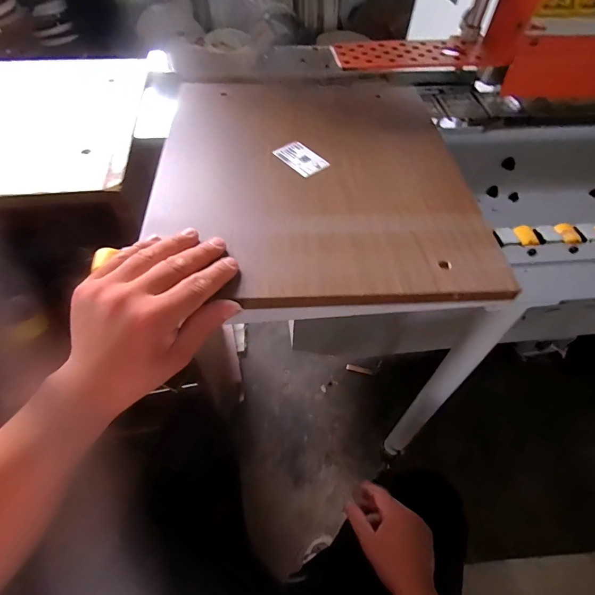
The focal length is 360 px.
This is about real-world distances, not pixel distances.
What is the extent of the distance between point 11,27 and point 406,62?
7.659ft

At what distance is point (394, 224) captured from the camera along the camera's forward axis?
0.37 meters

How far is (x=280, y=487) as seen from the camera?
42.09 inches

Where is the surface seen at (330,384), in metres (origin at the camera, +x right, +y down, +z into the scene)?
(0.115, 0.301, 1.240)

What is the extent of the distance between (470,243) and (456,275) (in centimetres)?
4.9

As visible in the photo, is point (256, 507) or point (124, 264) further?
point (256, 507)

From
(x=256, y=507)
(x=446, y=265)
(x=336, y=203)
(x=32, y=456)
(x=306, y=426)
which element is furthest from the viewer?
(x=306, y=426)

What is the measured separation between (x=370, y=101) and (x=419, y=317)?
0.80 metres

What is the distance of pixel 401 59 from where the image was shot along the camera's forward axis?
47.6 centimetres

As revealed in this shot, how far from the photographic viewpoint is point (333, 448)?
3.670ft

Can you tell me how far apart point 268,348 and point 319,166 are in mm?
944

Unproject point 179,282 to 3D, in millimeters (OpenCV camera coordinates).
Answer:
(-94, -12, 286)

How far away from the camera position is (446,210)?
392 mm

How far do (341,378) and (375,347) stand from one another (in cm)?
16.0

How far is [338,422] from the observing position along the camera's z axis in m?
1.17

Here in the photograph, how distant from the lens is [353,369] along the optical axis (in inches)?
49.97

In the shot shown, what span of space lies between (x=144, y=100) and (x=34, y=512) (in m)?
0.54

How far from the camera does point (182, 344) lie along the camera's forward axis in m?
0.29

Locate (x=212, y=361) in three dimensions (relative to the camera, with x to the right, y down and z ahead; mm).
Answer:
(-272, 206, 1150)

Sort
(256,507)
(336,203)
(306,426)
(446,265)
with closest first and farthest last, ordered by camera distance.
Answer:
(446,265), (336,203), (256,507), (306,426)

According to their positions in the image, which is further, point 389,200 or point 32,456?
point 389,200

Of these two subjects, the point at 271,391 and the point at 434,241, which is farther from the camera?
the point at 271,391

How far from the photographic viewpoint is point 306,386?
123.5 centimetres
